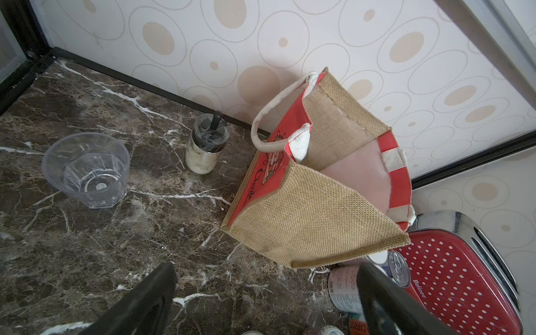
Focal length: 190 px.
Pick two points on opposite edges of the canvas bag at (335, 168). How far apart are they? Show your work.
True span ≈ 31.0 cm
Edges: (305, 267), (356, 101)
Span in the image = √((356 - 305)² + (267 - 101)²) = 174 px
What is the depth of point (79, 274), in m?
0.254
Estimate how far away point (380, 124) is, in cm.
36.0
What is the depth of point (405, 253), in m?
0.507
